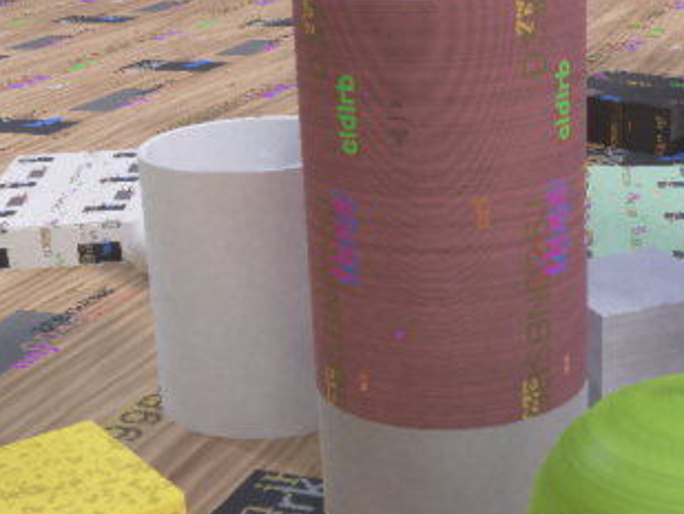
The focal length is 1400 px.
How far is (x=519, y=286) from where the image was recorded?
13.80 inches

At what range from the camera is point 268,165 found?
1.641ft

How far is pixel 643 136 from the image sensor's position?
2.516 ft

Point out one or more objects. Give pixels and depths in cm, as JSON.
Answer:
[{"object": "mug", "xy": [231, 278], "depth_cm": 43.6}]

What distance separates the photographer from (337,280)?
0.362 meters

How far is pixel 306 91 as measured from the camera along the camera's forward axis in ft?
1.166
